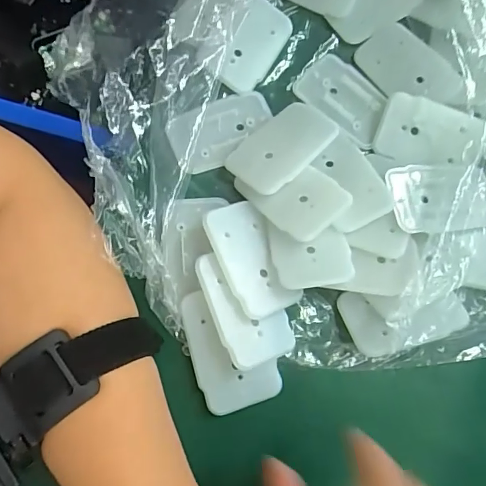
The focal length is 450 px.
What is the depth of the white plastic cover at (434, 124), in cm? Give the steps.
Edges: (381, 118), (477, 154)
Physical size ≈ 6.5 cm
Size in the image = √((477 − 381)² + (154 − 118)²) = 103 px
Distance = focal length × physical size ÷ size in the image = 450 × 6.5 ÷ 103 = 28.4 cm
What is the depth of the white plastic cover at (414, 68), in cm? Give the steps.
Edges: (374, 33), (455, 103)
Physical size ≈ 7.1 cm
Size in the image = √((455 − 374)² + (103 − 33)²) = 107 px
Distance = focal length × physical size ÷ size in the image = 450 × 7.1 ÷ 107 = 29.9 cm
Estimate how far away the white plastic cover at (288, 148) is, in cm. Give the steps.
Edges: (244, 182), (320, 111)
Physical size ≈ 6.5 cm
Size in the image = √((320 − 244)² + (182 − 111)²) = 104 px
Distance = focal length × physical size ÷ size in the image = 450 × 6.5 ÷ 104 = 28.1 cm
